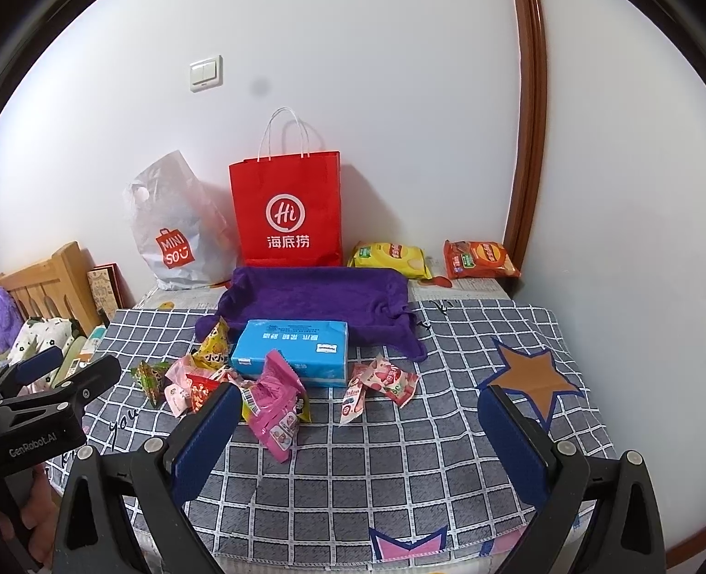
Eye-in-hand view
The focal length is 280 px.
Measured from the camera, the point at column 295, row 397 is 302 millimeters away.
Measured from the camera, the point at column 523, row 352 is 420 millimeters away.
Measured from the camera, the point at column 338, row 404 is 355 millimeters away.
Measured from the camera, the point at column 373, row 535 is 203 millimeters away.
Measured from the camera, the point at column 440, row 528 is 201 millimeters away.
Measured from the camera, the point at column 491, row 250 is 676 millimeters away.
